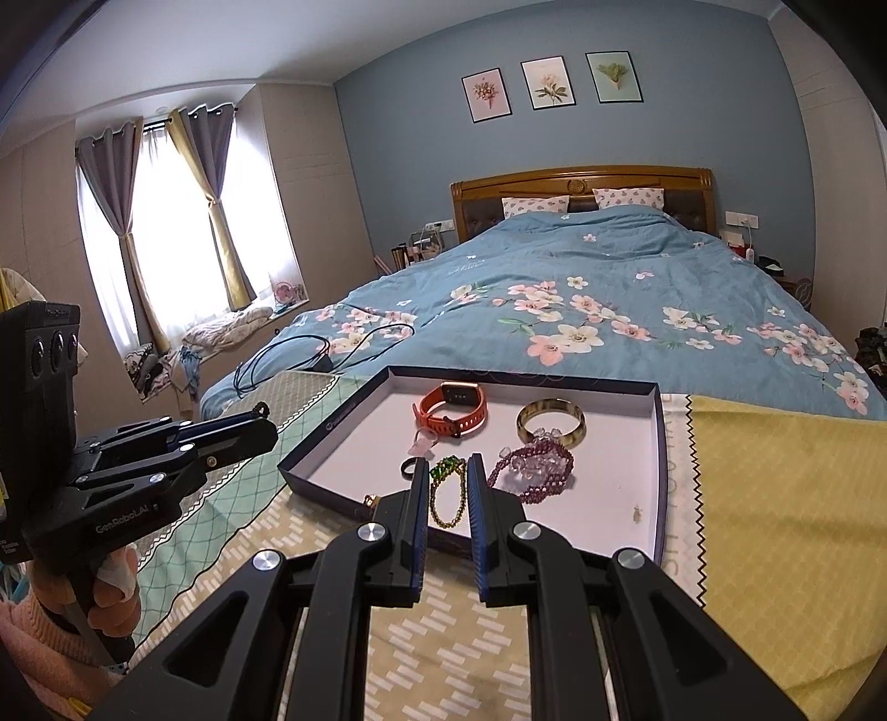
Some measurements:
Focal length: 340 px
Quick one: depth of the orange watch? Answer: ~0.344 metres
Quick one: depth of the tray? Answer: ~0.206 metres
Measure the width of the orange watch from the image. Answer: ~0.069 metres
